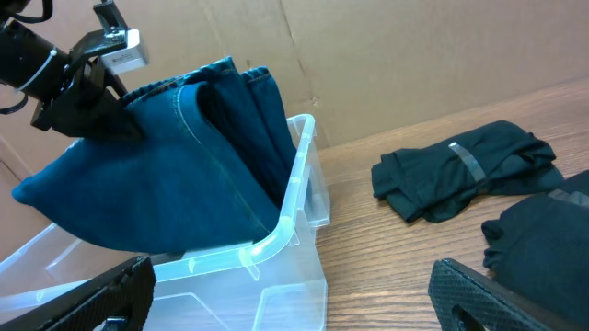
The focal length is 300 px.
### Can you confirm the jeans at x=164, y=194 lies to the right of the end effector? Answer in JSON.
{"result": false}

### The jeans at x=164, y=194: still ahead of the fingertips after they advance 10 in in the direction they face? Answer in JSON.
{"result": false}

